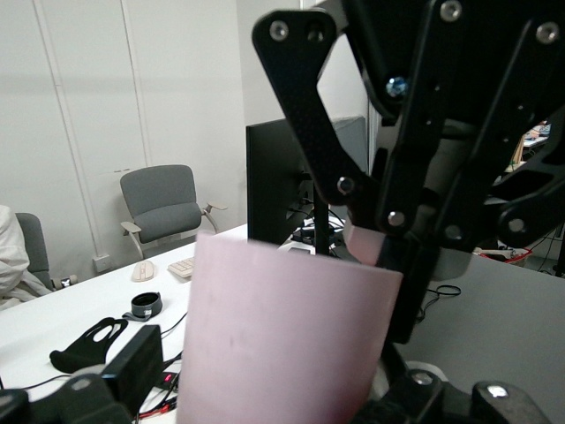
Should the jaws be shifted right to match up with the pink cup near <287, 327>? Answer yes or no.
Yes
